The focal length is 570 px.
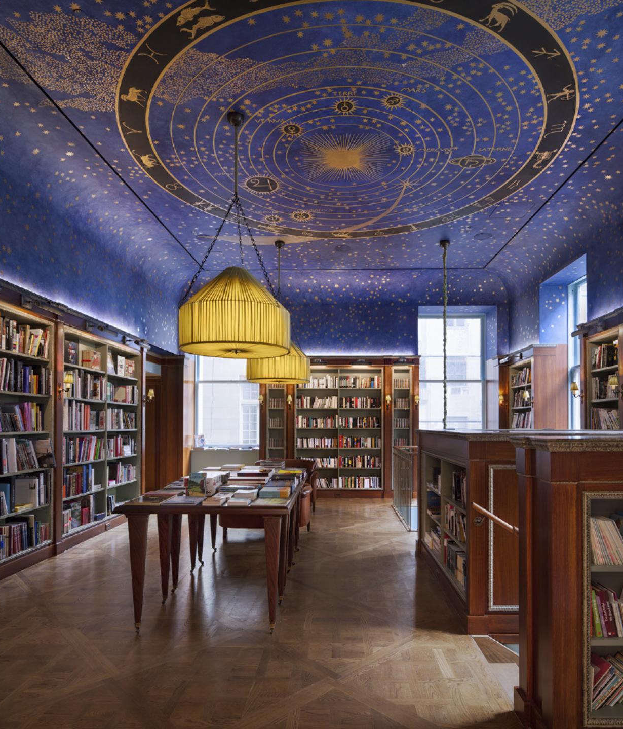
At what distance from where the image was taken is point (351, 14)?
3803 millimetres

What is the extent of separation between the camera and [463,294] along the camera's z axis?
1142cm

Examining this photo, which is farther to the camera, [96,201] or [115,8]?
[96,201]

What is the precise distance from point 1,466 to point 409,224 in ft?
18.9

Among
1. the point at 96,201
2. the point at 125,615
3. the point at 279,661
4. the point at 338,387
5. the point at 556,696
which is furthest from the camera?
the point at 338,387

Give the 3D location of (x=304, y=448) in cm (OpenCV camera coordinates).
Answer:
(-13, 172, 1161)

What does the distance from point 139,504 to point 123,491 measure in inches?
191

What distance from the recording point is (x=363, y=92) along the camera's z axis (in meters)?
4.72

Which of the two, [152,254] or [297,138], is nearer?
[297,138]

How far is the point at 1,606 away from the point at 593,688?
14.8 ft

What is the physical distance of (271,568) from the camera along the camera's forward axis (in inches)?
166

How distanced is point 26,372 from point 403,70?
4761 millimetres

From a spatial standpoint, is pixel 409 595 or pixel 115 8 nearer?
pixel 115 8

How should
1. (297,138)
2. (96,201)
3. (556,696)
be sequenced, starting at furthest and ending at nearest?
(96,201), (297,138), (556,696)

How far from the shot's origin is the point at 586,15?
375cm

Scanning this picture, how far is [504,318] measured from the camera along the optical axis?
1127 cm

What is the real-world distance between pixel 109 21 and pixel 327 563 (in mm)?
5163

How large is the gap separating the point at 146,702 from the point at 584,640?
2295 mm

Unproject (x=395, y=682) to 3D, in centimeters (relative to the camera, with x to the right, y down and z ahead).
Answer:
(50, 188, 336)

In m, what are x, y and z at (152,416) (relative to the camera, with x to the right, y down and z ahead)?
(-3.21, 1.05, 11.54)

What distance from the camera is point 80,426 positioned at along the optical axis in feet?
24.0

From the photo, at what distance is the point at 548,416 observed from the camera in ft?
29.9

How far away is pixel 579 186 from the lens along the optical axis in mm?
6524
